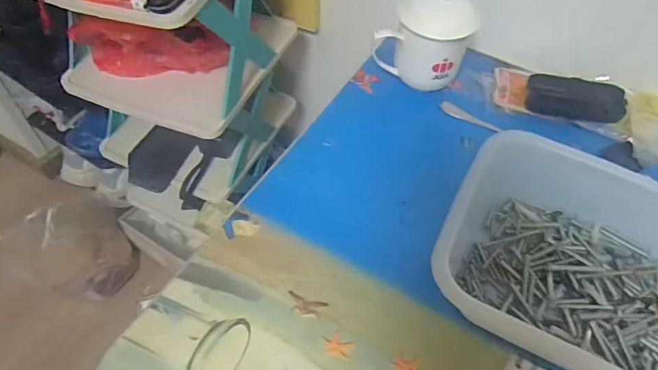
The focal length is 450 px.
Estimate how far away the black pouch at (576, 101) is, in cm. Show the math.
Edges: (526, 93), (626, 105)
True span ≈ 12.3 cm
Span in pixels = sqrt((626 - 526)^2 + (105 - 93)^2) = 101 px
Distance from the camera = focal length * true span / span in pixels = 450 * 12.3 / 101 = 54.8 cm
